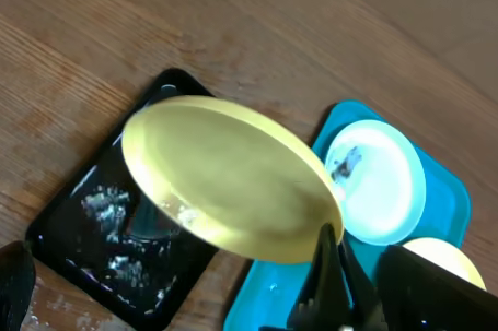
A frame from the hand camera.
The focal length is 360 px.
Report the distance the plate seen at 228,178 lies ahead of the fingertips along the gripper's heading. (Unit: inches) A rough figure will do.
The plate seen at 228,178 is 7 inches ahead.
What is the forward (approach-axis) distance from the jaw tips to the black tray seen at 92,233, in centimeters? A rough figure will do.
About 25 centimeters along the axis.
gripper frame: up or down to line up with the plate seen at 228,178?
In the gripper's own frame, pointing straight at the plate seen at 228,178 requires the gripper to move down.
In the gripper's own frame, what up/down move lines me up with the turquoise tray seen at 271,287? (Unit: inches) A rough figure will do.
It's 13 inches down.
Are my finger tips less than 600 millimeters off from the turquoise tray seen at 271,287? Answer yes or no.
yes
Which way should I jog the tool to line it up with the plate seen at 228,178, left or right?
Right, that's it.
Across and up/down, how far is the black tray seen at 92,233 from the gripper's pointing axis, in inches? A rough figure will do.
Move the gripper 5 inches left and 8 inches down.
